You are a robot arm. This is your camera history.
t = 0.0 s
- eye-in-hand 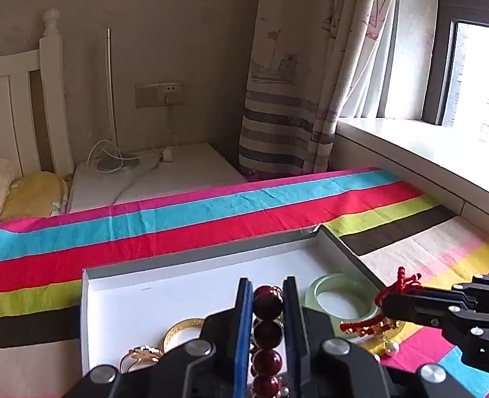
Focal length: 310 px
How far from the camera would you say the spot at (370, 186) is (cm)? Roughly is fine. 58 centimetres
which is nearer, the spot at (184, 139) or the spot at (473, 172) The spot at (473, 172)
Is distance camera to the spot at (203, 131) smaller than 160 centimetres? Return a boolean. True
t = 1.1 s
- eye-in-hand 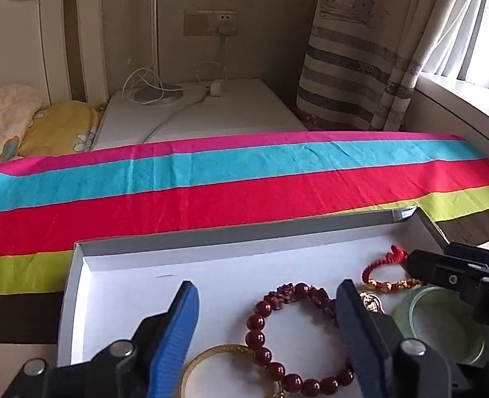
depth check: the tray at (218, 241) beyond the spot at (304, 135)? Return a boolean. False
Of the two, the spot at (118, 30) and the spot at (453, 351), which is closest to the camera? The spot at (453, 351)
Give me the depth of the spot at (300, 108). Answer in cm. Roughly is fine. 85 centimetres
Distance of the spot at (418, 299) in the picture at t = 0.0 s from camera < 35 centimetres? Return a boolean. True
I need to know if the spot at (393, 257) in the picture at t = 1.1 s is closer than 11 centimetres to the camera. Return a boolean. False
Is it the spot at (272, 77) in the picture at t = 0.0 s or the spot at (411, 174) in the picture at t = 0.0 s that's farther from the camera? The spot at (272, 77) in the picture at t = 0.0 s
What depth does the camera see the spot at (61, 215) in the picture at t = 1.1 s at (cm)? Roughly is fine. 27 centimetres
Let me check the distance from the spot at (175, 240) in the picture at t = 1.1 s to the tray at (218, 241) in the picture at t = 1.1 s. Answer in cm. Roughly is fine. 3 centimetres
